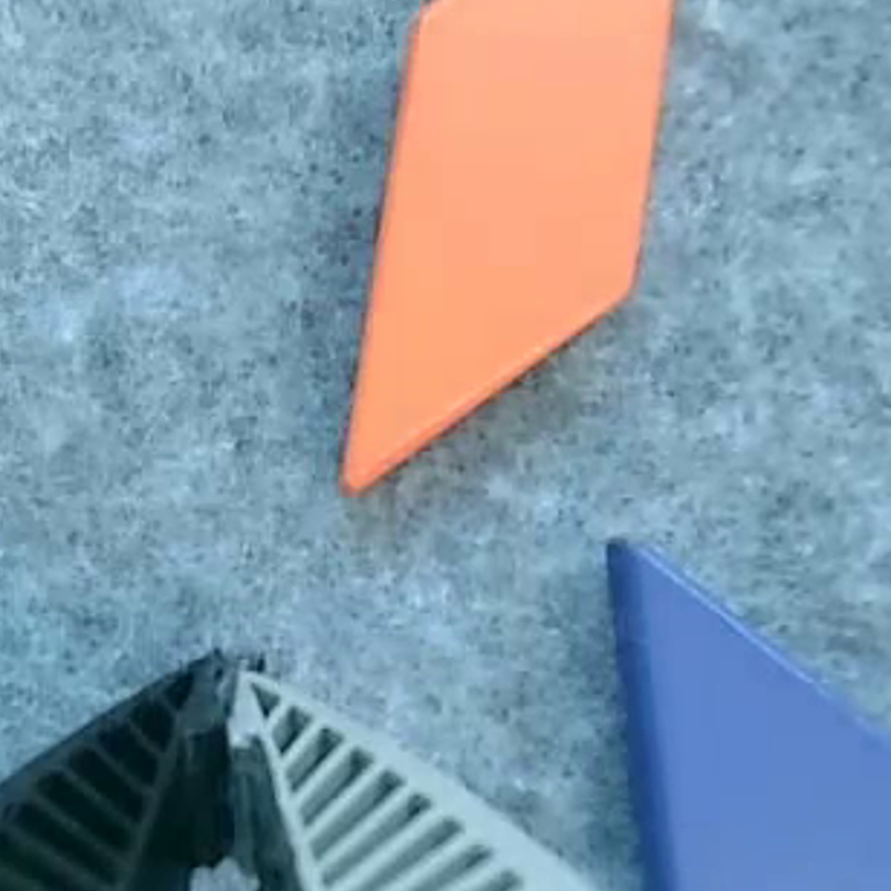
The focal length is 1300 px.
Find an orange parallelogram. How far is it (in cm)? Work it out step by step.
Position in the image: (527, 148)
Endpoints: (394, 142), (648, 181)
Size in pixels = √((648 - 394)² + (181 - 142)²) = 257 px
Actual size ≈ 2.5 cm
Distance from the camera = focal length × actual size / size in pixels = 1300 × 2.5 / 257 = 12.6 cm
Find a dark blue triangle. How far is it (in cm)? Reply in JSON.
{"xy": [811, 834], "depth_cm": 12.0}
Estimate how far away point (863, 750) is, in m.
0.121
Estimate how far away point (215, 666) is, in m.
0.128
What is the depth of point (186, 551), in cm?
13.2
